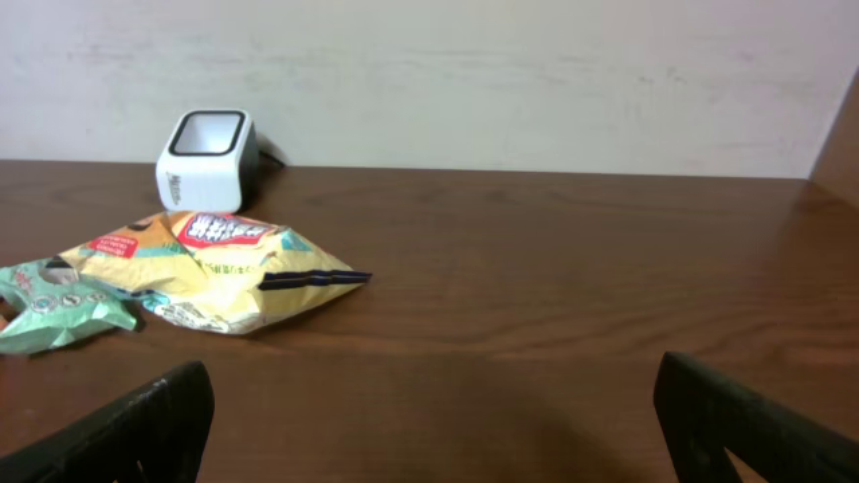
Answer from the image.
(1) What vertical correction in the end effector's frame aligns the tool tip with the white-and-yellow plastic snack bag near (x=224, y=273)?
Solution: 0.087 meters down
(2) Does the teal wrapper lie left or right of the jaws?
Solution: Left
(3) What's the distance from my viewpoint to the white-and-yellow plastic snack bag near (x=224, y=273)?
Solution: 0.326 meters
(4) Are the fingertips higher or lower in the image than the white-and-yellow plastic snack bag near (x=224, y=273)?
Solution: Lower
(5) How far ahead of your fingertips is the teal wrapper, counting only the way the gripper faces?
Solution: 0.189 meters
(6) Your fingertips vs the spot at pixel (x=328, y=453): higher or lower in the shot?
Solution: Higher
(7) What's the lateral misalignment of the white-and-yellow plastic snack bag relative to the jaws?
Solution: 0.152 meters left
